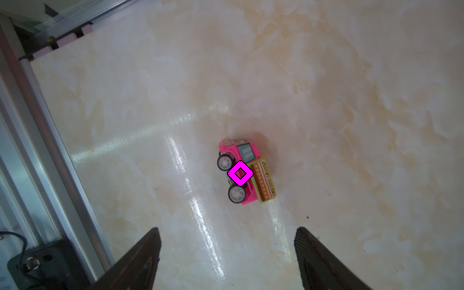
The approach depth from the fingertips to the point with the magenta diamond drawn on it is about 3.5 centimetres.
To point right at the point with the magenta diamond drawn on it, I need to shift 1.0 centimetres to the right and 1.5 centimetres up.
